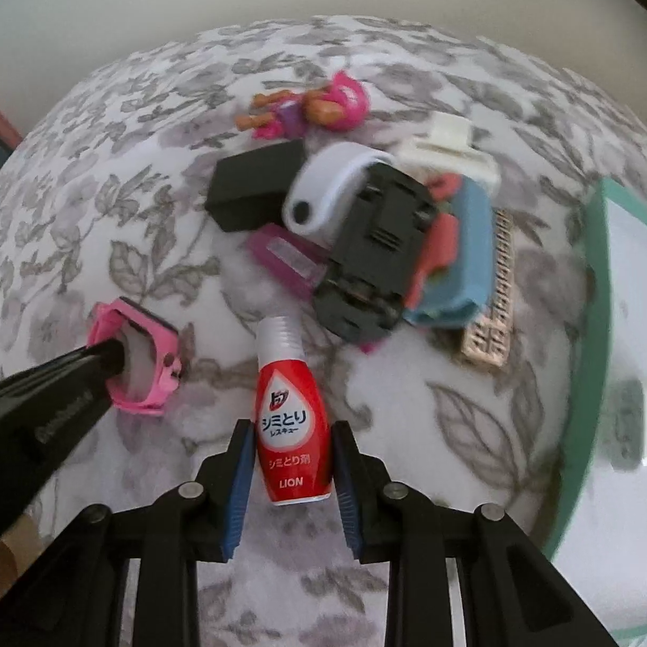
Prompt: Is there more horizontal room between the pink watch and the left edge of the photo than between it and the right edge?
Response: no

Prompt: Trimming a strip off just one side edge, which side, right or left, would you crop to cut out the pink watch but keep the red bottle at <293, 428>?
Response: left

